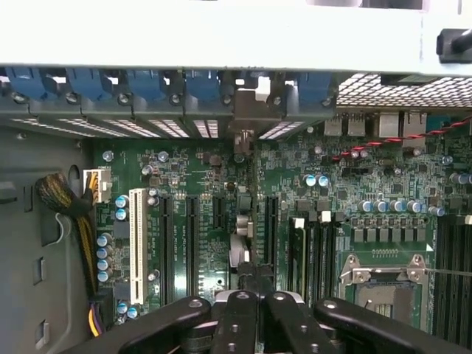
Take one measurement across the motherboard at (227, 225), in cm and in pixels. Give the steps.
True size ~ 27.5 cm
Edges: (97, 222), (436, 231)
Size in pixels = sqrt((436 - 97)**2 + (231 - 222)**2) = 339 px
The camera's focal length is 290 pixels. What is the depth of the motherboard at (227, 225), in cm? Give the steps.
Distance = focal length * true size / size in pixels = 290 * 27.5 / 339 = 23.5 cm
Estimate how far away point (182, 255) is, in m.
0.227
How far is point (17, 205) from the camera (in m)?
0.147
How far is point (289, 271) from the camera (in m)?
0.232
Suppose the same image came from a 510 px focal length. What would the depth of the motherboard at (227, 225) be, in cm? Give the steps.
Distance = focal length * true size / size in pixels = 510 * 27.5 / 339 = 41.4 cm
